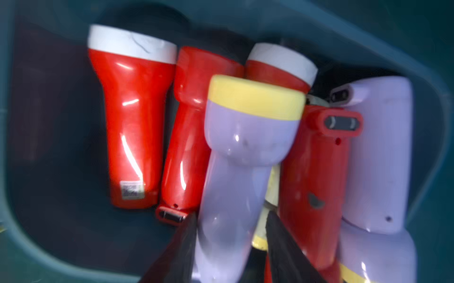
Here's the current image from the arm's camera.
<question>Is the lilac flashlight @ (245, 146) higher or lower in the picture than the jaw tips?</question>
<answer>In the picture, the lilac flashlight @ (245, 146) appears higher than the jaw tips.</answer>
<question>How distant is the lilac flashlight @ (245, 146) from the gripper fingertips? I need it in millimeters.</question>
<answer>52 mm in a straight line.</answer>
